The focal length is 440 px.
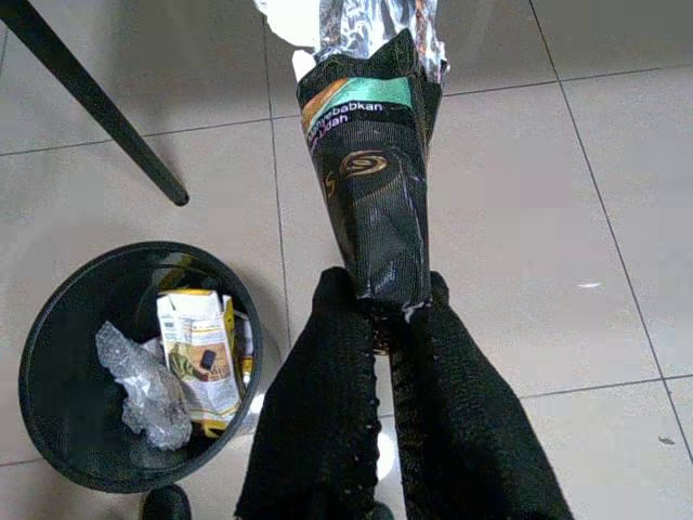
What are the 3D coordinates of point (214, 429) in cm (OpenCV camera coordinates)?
(-17.7, 23.4, 58.3)

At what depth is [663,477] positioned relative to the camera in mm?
621

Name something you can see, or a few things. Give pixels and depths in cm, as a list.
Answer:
- black foil snack wrapper (373, 195): 9.3 cm

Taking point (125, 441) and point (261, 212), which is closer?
point (125, 441)

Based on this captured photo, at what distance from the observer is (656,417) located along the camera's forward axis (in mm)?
644

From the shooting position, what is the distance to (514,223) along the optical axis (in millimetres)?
742

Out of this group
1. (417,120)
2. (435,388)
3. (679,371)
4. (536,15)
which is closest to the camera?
(435,388)

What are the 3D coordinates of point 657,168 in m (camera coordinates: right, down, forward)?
(0.546, -0.152, 0.762)

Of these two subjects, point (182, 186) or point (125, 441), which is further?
point (182, 186)

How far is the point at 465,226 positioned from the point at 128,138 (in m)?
0.537

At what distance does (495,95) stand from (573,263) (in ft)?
1.125

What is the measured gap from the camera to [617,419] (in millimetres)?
645

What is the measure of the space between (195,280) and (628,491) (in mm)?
671

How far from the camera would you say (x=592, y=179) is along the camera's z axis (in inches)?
29.98

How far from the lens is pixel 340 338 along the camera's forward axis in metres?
0.070

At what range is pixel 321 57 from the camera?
12.5 cm

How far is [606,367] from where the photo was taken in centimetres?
66.8

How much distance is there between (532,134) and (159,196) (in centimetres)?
68.8
